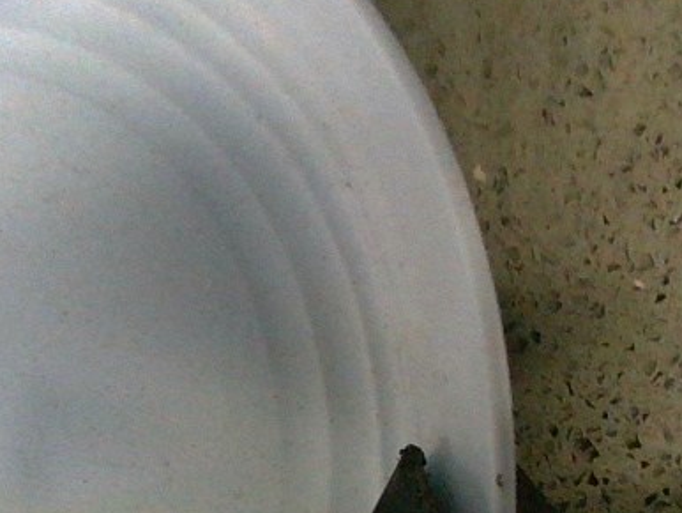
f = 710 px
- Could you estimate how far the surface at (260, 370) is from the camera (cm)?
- 11.4 centimeters, roughly.
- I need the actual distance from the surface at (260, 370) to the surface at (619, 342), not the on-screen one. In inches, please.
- About 2.3 inches.
